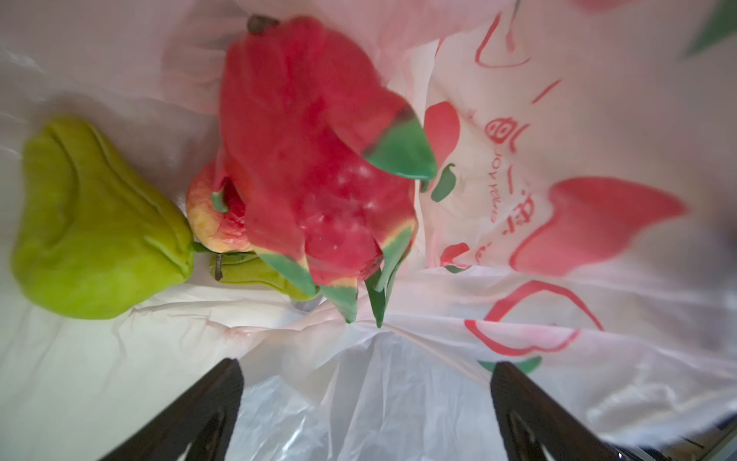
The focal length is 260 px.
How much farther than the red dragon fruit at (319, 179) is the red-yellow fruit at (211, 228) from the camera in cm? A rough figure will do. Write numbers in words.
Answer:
Five centimetres
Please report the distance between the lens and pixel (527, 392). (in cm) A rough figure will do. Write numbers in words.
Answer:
Eight centimetres
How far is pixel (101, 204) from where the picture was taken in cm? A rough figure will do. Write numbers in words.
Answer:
Twelve centimetres
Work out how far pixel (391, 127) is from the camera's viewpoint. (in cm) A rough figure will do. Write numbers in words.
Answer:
Nine centimetres
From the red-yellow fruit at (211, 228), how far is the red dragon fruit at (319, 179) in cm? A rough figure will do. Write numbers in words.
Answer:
Nine centimetres
